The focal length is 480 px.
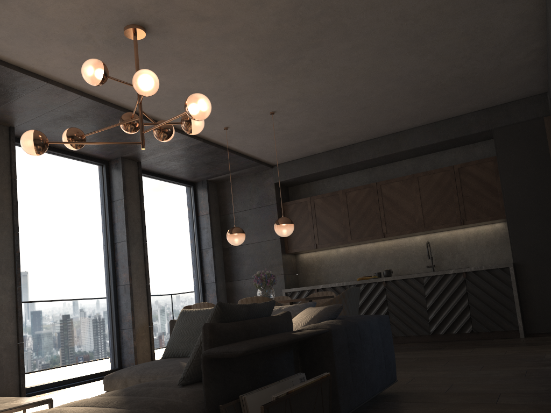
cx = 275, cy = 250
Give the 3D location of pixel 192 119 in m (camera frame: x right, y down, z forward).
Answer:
(-0.59, -0.93, 3.39)

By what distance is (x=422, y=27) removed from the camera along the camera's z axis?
13.9 feet

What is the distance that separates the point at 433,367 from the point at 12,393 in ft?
14.0

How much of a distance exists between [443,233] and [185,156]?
13.1 feet

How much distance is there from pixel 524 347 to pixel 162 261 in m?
5.15

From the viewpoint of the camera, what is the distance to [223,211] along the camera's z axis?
853 cm

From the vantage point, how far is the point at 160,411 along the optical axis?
1972mm

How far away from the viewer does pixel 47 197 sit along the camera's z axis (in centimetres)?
592

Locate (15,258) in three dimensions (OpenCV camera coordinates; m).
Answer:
(-2.82, 0.10, 5.16)

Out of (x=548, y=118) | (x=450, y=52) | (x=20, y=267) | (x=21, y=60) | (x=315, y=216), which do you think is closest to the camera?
(x=21, y=60)

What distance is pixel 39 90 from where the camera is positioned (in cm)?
459

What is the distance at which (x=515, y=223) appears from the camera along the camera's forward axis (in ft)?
20.1

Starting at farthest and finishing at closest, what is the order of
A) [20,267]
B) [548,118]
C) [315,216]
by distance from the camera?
1. [315,216]
2. [548,118]
3. [20,267]

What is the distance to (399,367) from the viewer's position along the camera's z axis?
466 centimetres

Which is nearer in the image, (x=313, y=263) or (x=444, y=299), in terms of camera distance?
(x=444, y=299)

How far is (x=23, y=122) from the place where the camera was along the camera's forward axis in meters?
5.25

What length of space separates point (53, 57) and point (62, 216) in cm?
245

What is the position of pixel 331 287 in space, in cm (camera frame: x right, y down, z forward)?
(85, 58, 729)

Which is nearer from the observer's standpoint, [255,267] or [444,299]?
[444,299]

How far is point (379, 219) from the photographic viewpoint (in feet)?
23.6

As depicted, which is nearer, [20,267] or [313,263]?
[20,267]

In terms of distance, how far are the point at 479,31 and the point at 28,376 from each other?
5.92 meters

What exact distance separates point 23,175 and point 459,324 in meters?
5.84
